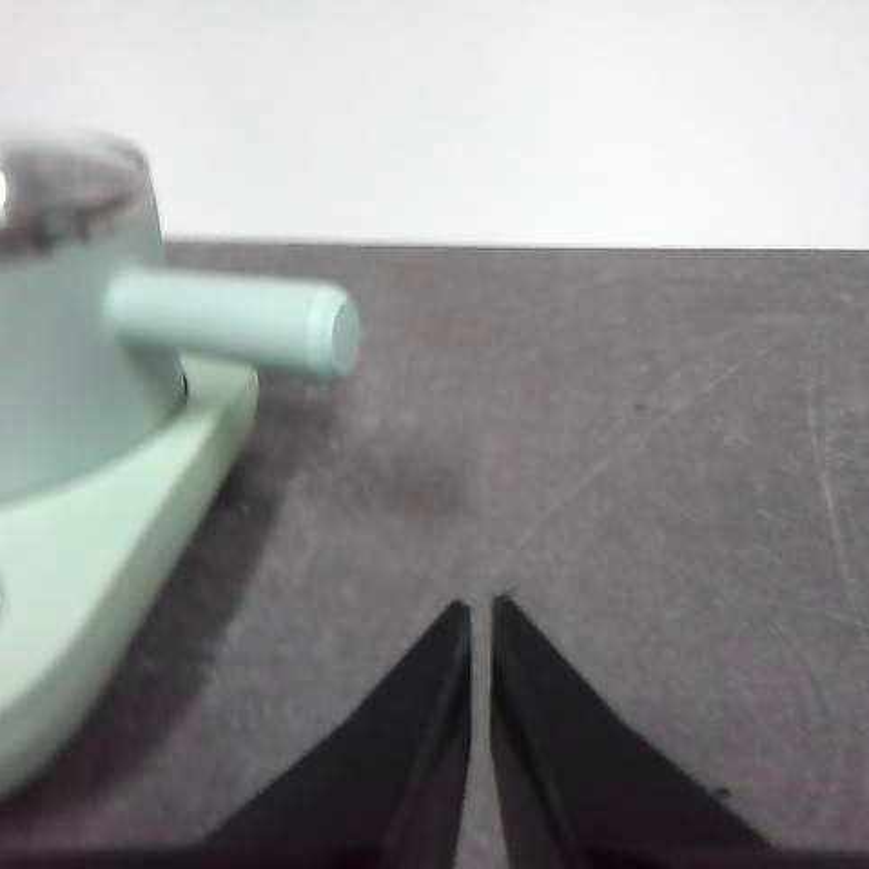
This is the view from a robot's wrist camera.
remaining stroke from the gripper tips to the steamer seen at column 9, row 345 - 15.0 centimeters.
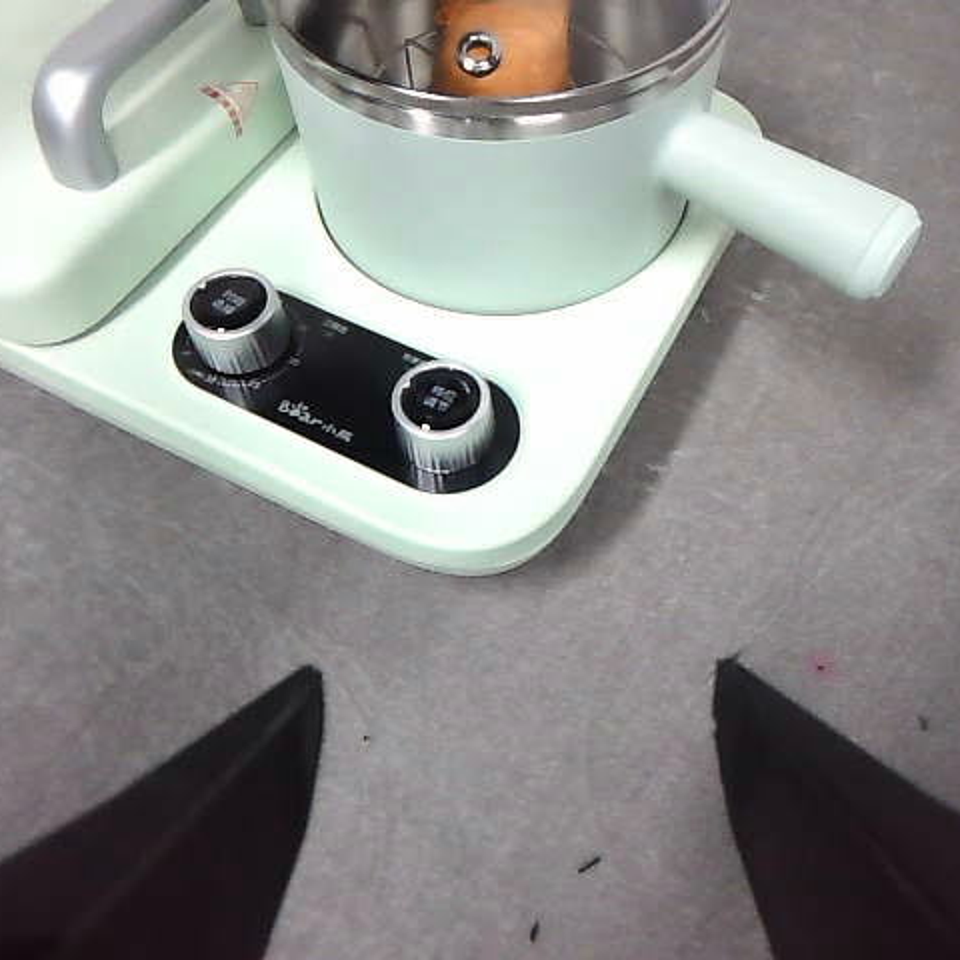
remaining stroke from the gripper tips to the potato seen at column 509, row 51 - 22.1 centimeters.
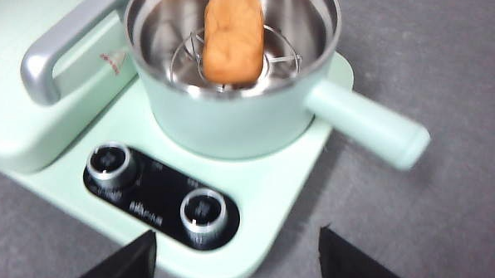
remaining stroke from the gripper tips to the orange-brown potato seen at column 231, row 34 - 17.8 centimeters.
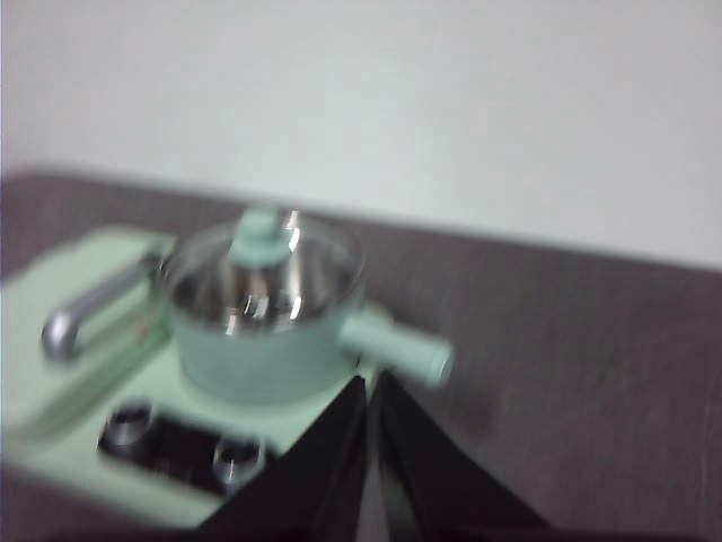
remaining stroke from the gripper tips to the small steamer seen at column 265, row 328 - 20.2 centimeters.
